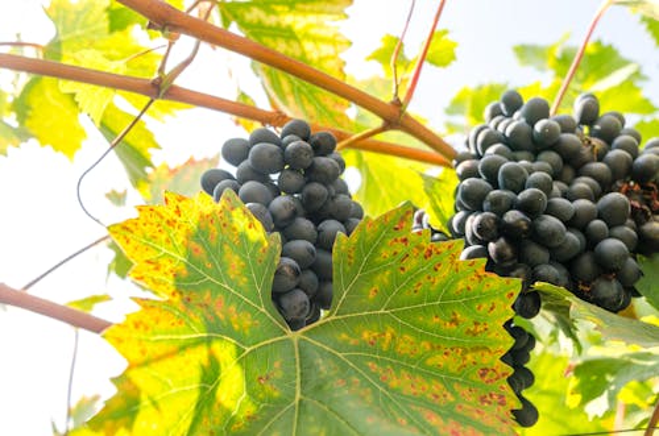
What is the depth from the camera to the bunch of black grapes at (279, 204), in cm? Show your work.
Edge pixels: (226, 140), (330, 306)
Actual size parallel to the image plane: about 9.2 cm
Apparent size = sqrt((330 - 226)^2 + (306 - 140)^2) = 196 px
Focal length: about 920 px
Distance = focal length * actual size / apparent size = 920 * 9.2 / 196 = 43.2 cm
